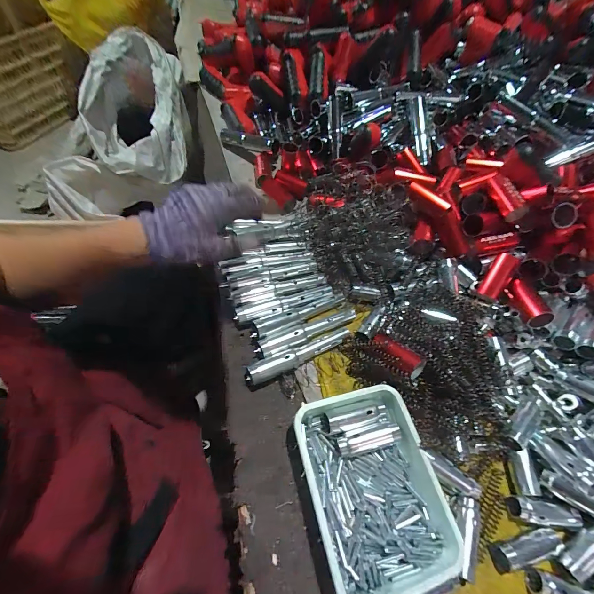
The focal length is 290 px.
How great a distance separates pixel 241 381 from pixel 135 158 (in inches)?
28.47

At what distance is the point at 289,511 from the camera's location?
0.289 meters

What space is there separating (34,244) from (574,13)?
0.985 meters

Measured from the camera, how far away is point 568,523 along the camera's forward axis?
0.297 meters

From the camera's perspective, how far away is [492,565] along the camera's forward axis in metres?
0.281

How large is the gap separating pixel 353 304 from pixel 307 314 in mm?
76

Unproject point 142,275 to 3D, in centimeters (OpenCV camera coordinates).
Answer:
(-26.4, -3.5, 51.7)

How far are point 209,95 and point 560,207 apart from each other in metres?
0.654

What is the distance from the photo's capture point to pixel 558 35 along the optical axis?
1.929 ft

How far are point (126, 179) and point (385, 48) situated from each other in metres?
0.701

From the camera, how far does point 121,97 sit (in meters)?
1.002

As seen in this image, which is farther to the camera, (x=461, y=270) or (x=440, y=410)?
(x=461, y=270)

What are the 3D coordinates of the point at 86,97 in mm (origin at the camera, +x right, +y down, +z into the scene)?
(-503, -477, 744)

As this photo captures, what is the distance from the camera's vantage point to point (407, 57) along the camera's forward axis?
637 mm

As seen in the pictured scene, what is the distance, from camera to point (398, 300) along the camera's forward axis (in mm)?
407

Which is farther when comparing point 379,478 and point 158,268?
point 158,268

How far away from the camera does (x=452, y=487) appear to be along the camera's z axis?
309 mm

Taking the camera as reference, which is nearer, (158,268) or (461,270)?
(461,270)

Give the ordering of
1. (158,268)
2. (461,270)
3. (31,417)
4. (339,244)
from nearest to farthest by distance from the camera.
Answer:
(31,417) < (461,270) < (339,244) < (158,268)

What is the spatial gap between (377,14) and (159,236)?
65.1 centimetres

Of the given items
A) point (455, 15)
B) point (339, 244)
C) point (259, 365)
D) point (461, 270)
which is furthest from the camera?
point (455, 15)

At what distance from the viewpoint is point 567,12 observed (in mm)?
585

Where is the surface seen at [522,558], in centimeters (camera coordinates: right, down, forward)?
(22.3, 25.9, 27.3)
